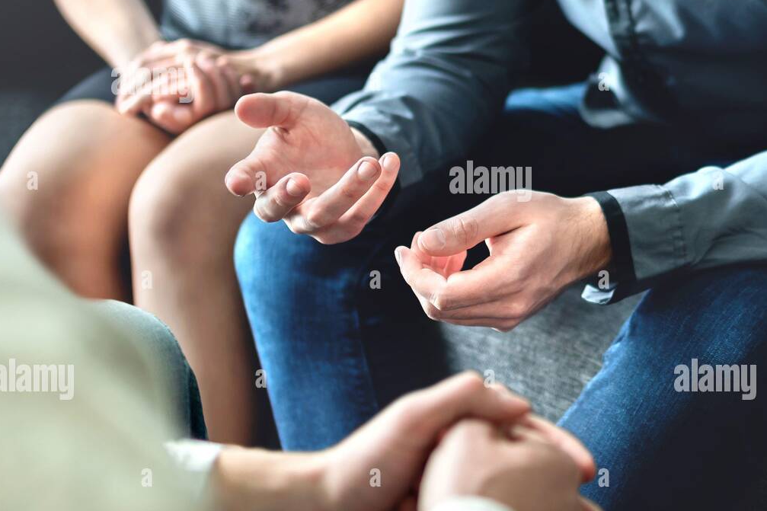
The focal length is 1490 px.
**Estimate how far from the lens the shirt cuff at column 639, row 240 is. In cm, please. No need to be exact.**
116

